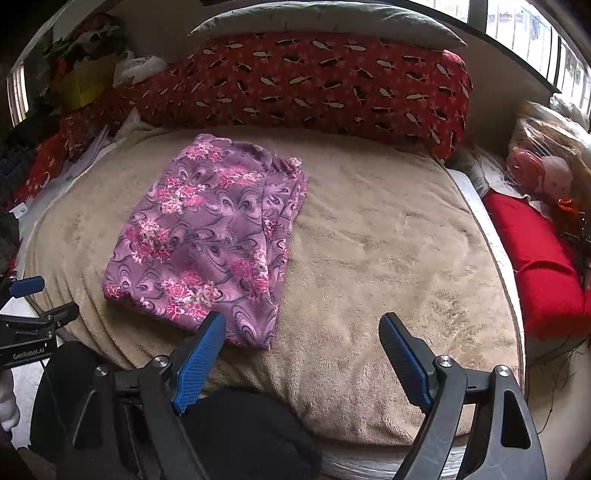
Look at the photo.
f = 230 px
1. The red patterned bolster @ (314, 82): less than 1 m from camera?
yes
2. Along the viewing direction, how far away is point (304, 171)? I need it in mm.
Roughly 379 mm from the viewpoint.
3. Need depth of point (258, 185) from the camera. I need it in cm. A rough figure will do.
31 cm from the camera.
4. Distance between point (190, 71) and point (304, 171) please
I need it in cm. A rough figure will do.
Straight line: 50 cm.
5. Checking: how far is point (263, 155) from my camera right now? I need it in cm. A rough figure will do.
Estimated at 35 cm.
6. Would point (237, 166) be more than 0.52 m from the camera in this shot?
no
